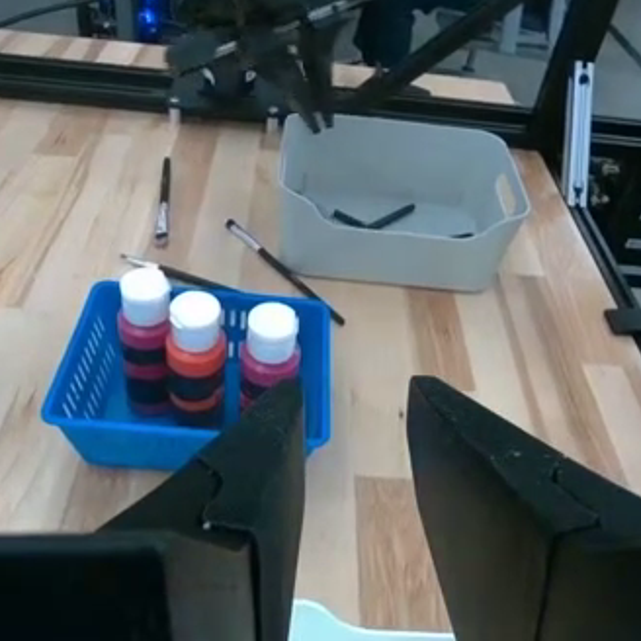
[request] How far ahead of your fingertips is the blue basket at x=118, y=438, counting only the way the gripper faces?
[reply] 19.7 cm
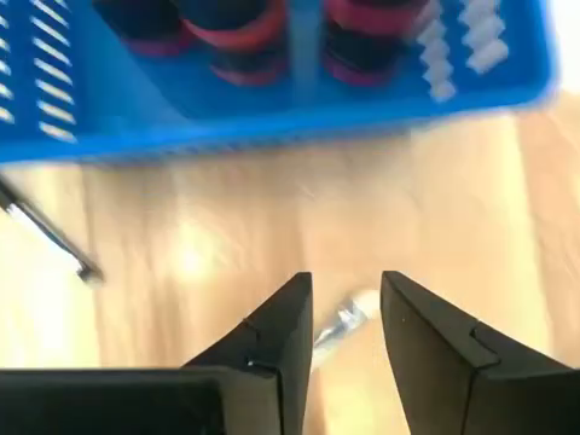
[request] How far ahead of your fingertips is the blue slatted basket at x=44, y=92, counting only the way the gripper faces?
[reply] 3.4 cm
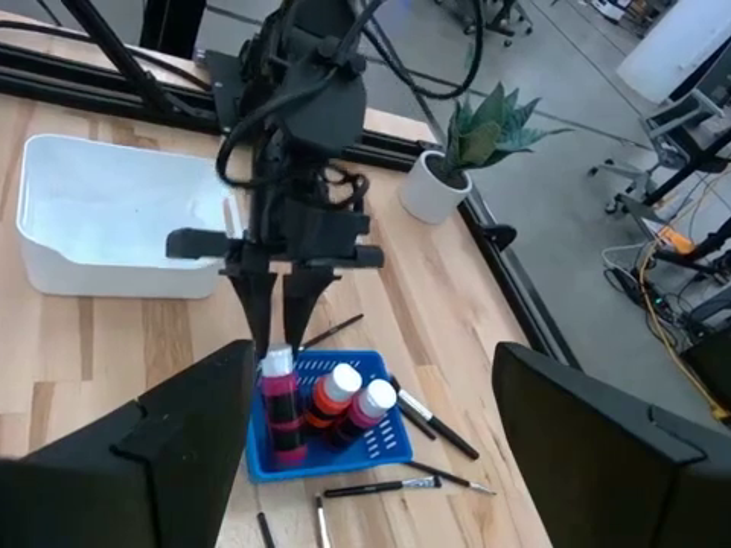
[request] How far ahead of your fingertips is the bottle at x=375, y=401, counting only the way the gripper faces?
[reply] 26.0 cm
